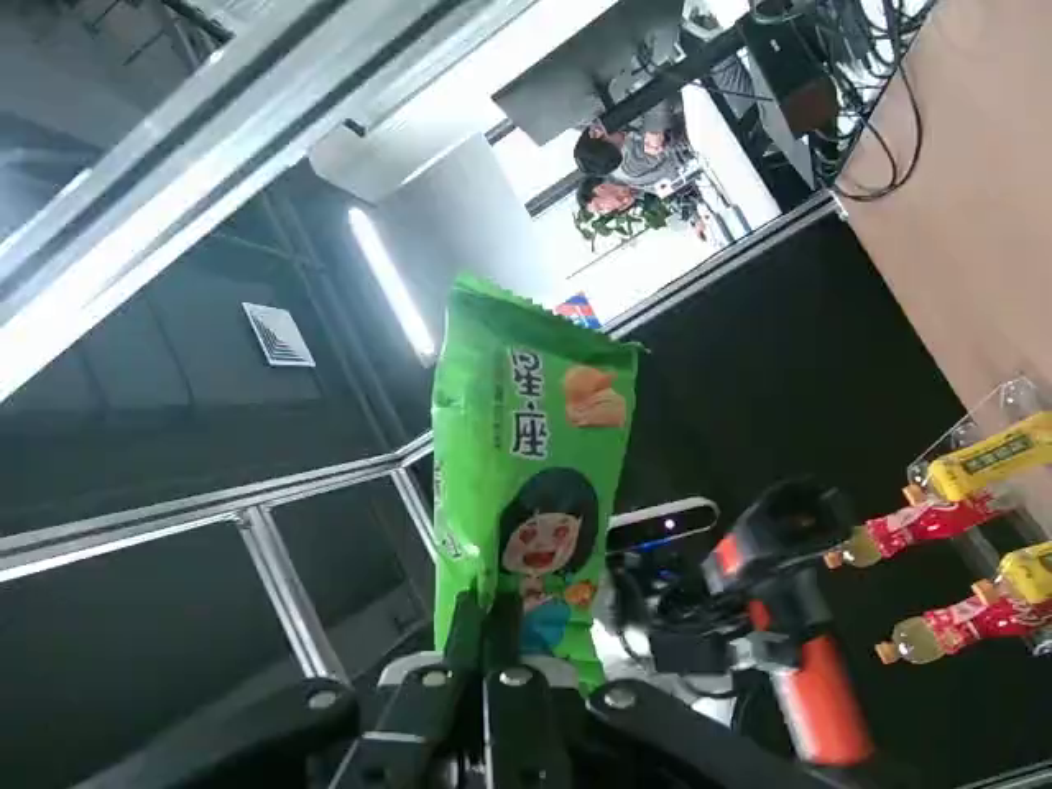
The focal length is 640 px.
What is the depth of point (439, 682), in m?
0.11
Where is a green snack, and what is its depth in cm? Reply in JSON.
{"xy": [535, 390], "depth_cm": 14.4}
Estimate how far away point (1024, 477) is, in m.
0.93
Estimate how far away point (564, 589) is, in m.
0.15
